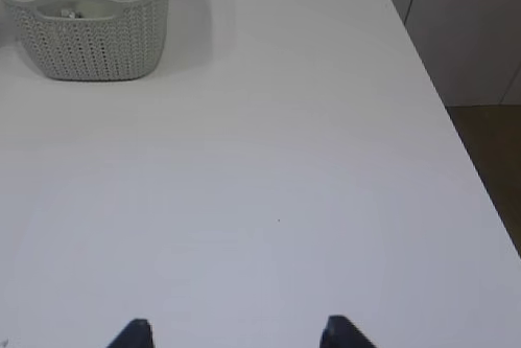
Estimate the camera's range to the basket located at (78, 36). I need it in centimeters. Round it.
48 cm
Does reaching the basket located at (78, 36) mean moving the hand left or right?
Left
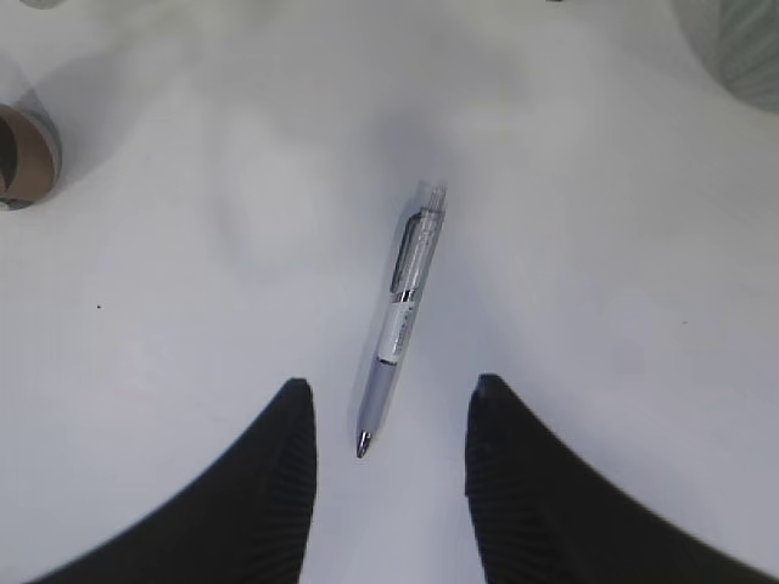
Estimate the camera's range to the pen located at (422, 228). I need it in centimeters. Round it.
31 cm
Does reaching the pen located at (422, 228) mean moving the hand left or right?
Right
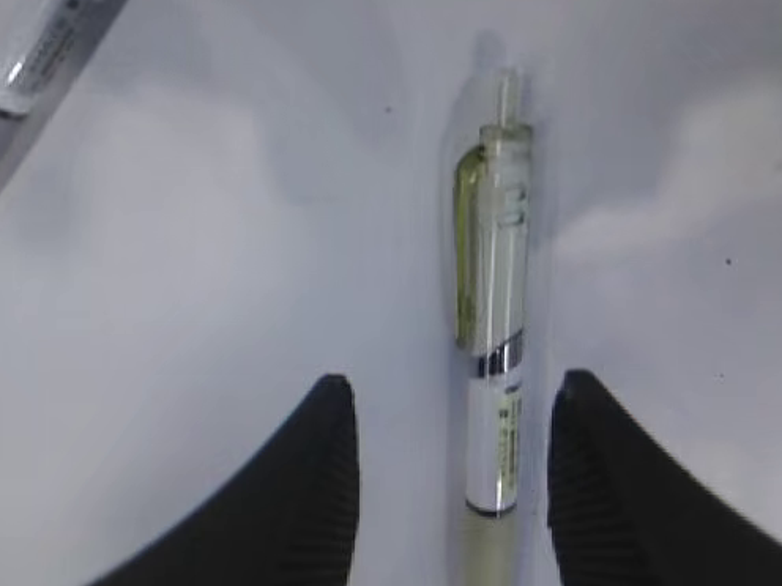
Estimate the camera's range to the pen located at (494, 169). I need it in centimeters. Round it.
15 cm
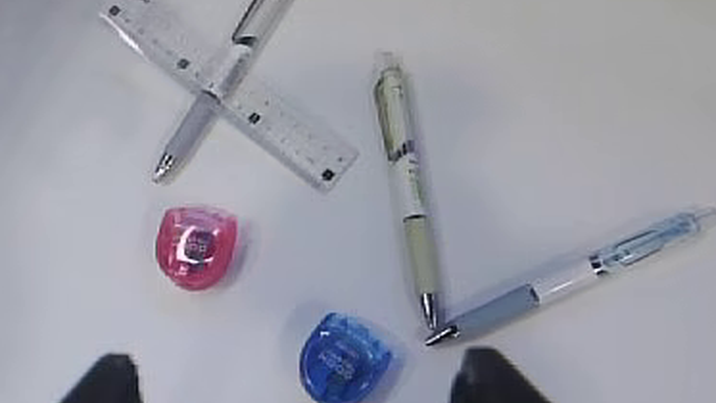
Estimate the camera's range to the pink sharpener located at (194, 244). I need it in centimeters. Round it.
46 cm
